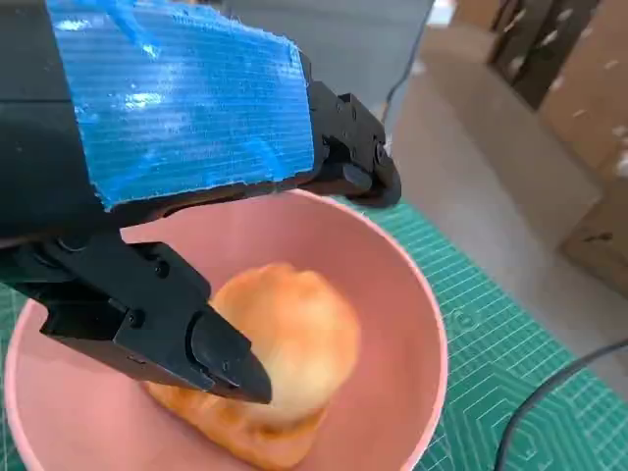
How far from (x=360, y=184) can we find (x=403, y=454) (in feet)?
0.357

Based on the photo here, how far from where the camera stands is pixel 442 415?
0.842 feet

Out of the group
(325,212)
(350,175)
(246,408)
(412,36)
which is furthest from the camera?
(412,36)

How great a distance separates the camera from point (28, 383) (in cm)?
15.0

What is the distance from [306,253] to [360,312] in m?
0.055

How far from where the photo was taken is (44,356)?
6.44 inches

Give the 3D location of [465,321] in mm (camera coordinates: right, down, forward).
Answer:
(127, 69, 317)

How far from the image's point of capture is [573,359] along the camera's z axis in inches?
11.97

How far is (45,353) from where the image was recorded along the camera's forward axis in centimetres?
16.5

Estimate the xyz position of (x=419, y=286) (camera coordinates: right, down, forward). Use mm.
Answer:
(61, 27, 218)

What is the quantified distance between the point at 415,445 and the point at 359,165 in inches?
4.35

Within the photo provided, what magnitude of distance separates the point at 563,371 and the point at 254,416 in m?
0.247

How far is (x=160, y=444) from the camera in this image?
0.624ft

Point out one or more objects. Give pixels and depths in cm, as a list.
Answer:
- rounded bun (290, 339): 17.5 cm

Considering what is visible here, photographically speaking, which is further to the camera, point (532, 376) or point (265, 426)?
point (532, 376)

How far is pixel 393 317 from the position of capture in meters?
0.228

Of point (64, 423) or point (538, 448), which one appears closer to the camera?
point (64, 423)

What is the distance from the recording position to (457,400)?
0.870 feet
